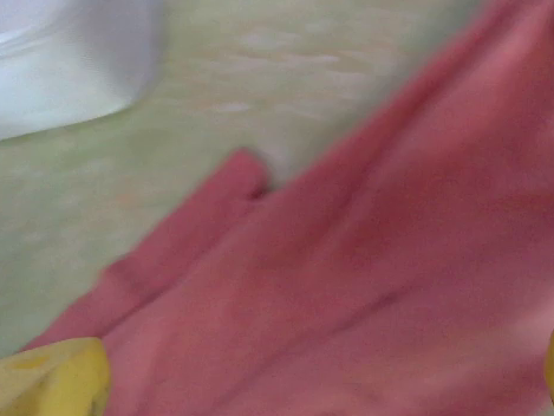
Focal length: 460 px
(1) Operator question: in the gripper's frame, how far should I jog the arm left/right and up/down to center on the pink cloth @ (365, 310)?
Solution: The alignment correction needed for the pink cloth @ (365, 310) in the end effector's frame is 0.9 inches to the right and 3.4 inches down.
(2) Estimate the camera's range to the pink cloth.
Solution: The pink cloth lies at roughly 9.0 inches from the camera.
